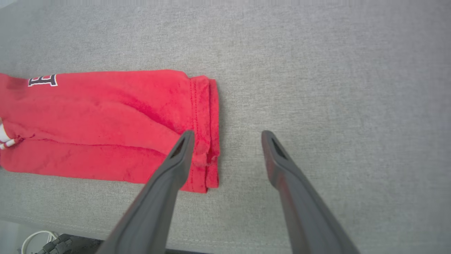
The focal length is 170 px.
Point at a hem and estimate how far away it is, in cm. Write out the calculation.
Position in the image: (202, 116)
Edge pixels: (193, 191), (203, 75)
Size in pixels = √((203 − 193)² + (191 − 75)²) = 116 px
Actual size ≈ 11.7 cm
Distance from the camera = focal length × actual size ÷ size in pixels = 170 × 11.7 ÷ 116 = 17.1 cm
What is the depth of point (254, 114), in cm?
18.5
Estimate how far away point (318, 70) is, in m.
0.185
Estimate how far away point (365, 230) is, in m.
0.148
